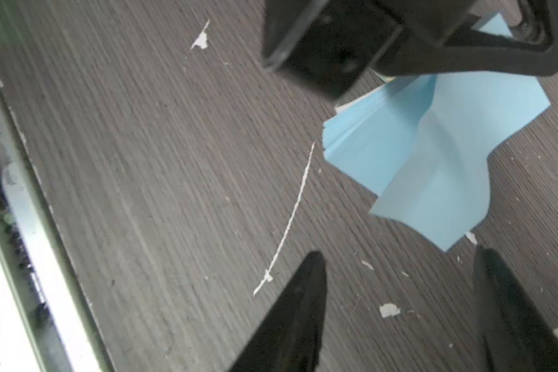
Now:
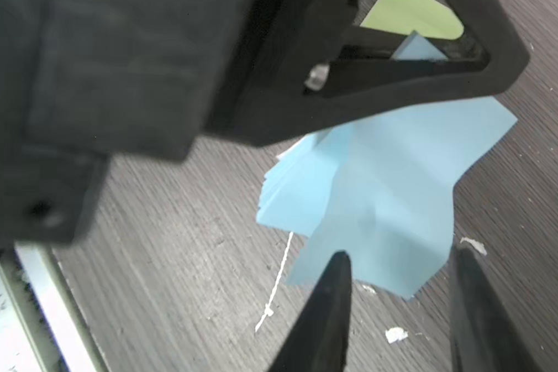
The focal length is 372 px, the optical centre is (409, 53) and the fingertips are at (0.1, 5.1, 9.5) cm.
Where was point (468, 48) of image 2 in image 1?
[528, 34]
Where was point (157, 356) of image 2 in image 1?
[149, 311]
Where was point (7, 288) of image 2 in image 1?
out of view
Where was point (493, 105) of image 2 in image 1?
[530, 92]
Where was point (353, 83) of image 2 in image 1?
[453, 40]
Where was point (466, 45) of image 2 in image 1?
[525, 32]
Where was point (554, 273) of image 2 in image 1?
[534, 267]
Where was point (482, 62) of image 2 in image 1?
[543, 45]
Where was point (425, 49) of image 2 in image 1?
[501, 27]
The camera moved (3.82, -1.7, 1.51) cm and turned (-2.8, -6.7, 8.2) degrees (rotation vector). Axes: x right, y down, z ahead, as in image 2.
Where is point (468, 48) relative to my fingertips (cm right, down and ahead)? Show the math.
Same point in image 1: (528, 34)
Lens distortion: small
With the camera's turn undone = (528, 34) rotated by (2.8, 6.7, -8.2) degrees = (573, -6)
Parallax in x = 573 − 468 = 105 px
Pixels from centre = 573 − 409 = 164 px
Depth = (focal length × move right − pixels from centre × move ahead) ÷ parallax = (372 × 3.82 − 164 × 1.51) ÷ 105 = (1421.04 − 247.64) ÷ 105 = 1173.4 ÷ 105 = 11.2 cm
Right of the camera = (x − centre x) × depth ÷ focal length = (468 − 409) × 11.2 ÷ 372 = 1.8 cm
Down from the camera = (y − centre y) × depth ÷ focal length = (48 − 53) × 11.2 ÷ 372 = -0.2 cm
From the fingertips = (right, down, depth) − fingertips = (1.8, -0.2, 11.2) − (0.1, 5.1, 9.5) = (1.7, -5.3, 1.7) cm
Is that point where the fingertips would close? no
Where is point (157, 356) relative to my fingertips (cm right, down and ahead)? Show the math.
Same point in image 1: (149, 311)
Lens distortion: small
With the camera's turn undone = (149, 311) rotated by (2.8, 6.7, -8.2) degrees = (249, 298)
Parallax in x = 249 − 157 = 92 px
Pixels from centre = 249 − 409 = -160 px
Depth = (focal length × move right − pixels from centre × move ahead) ÷ parallax = (372 × 3.82 − (-160) × 1.51) ÷ 92 = (1421.04 − (-241.6)) ÷ 92 = 1662.64 ÷ 92 = 18.1 cm
Right of the camera ≈ -12.3 cm
Down from the camera ≈ 13.8 cm
From the fingertips = (right, down, depth) − fingertips = (-12.3, 13.8, 18.1) − (0.1, 5.1, 9.5) = (-12.4, 8.7, 8.6) cm
Is that point where the fingertips would close? no
